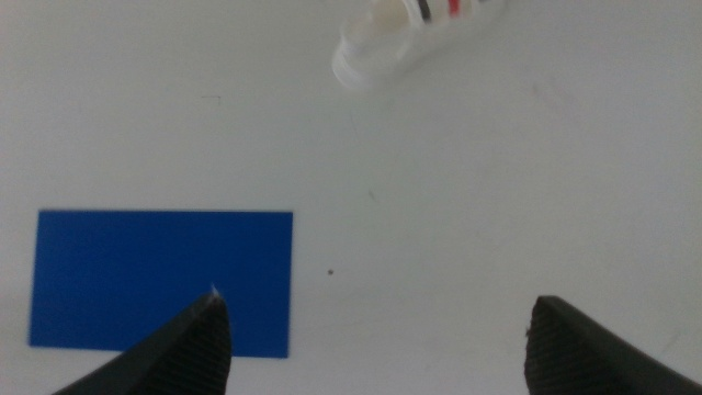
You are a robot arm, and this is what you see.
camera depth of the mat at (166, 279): 0.353 metres.
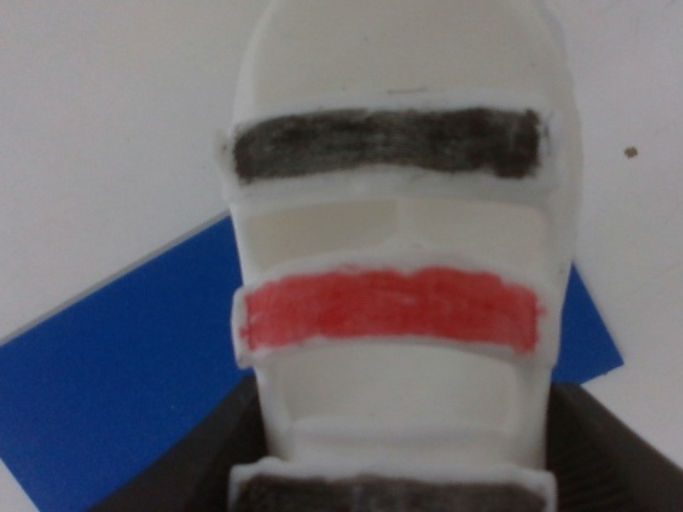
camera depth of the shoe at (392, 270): 0.081 metres.
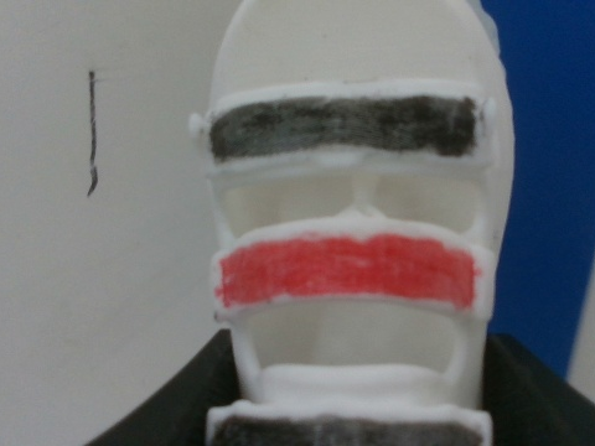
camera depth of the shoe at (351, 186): 0.085 metres.
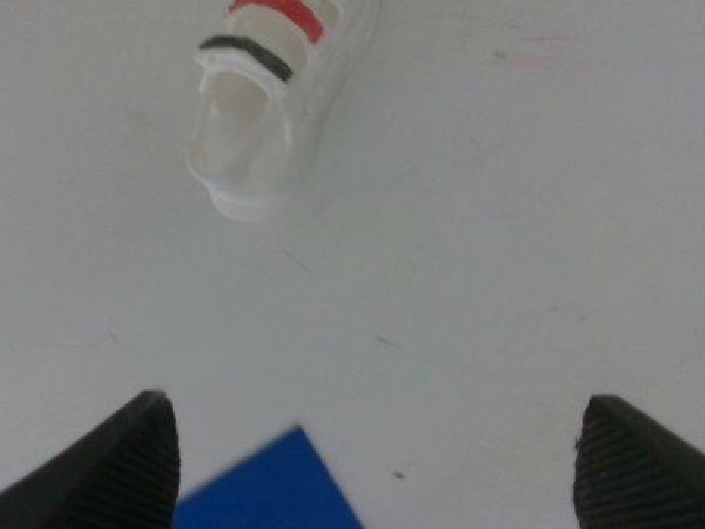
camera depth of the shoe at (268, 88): 0.259 metres.
